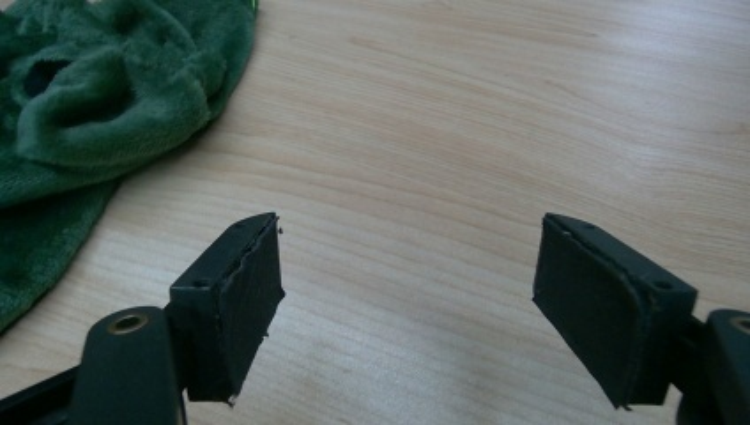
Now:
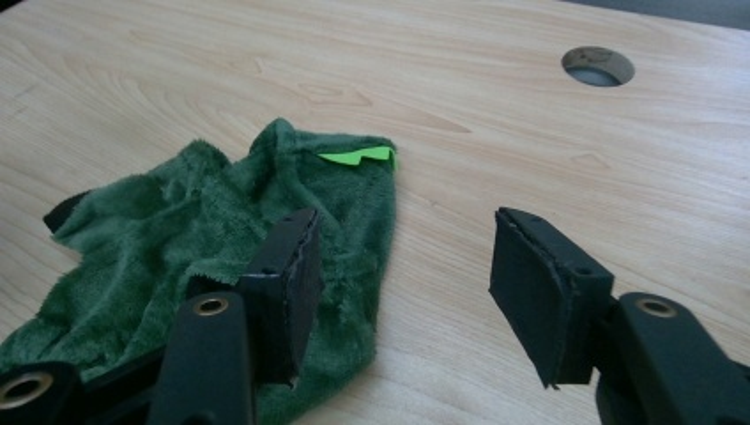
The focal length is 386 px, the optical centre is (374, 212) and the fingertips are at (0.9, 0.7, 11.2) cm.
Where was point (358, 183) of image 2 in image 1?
[210, 5]
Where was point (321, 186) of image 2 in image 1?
[175, 9]
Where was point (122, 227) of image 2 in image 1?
out of view
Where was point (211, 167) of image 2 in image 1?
[68, 2]
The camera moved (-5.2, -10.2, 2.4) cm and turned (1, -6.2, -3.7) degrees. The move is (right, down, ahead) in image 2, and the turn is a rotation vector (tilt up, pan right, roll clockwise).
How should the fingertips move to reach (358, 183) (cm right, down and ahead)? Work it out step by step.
Same point in image 1: (210, 5)
Lens distortion: small
Without the rotation = (210, 5) rotated by (-1, 6.2, 3.7) degrees = (271, 13)
Shift in y = 13 − 183 = -170 px
Pixels from centre = 13 − 212 = -199 px
Depth = (focal length × move down − pixels from centre × move ahead) / shift = (386 × (-10.2) − (-199) × 2.4) / (-170) = (-3937.2 − (-477.6)) / (-170) = -3459.6 / (-170) = 20.4 cm
Right of the camera = (x − centre x) × depth / focal length = (358 − 374) × 20.4 / 386 = -0.8 cm
Down from the camera = (y − centre y) × depth / focal length = (183 − 212) × 20.4 / 386 = -1.5 cm
Offset = (right, down, depth) − fingertips = (-0.8, -1.5, 20.4) − (0.9, 0.7, 11.2) = (-1.7, -2.2, 9.2) cm
If I closed now, would that point be between the fingertips? no
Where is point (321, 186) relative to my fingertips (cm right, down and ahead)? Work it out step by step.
Same point in image 1: (175, 9)
Lens distortion: small
Without the rotation = (175, 9) rotated by (-1, 6.2, 3.7) degrees = (239, 16)
Shift in y = 16 − 186 = -170 px
Pixels from centre = 16 − 212 = -196 px
Depth = (focal length × move down − pixels from centre × move ahead) / shift = (386 × (-10.2) − (-196) × 2.4) / (-170) = (-3937.2 − (-470.4)) / (-170) = -3466.8 / (-170) = 20.4 cm
Right of the camera = (x − centre x) × depth / focal length = (321 − 374) × 20.4 / 386 = -2.8 cm
Down from the camera = (y − centre y) × depth / focal length = (186 − 212) × 20.4 / 386 = -1.4 cm
Offset = (right, down, depth) − fingertips = (-2.8, -1.4, 20.4) − (0.9, 0.7, 11.2) = (-3.7, -2.1, 9.2) cm
If I closed now, would that point be between the fingertips? no
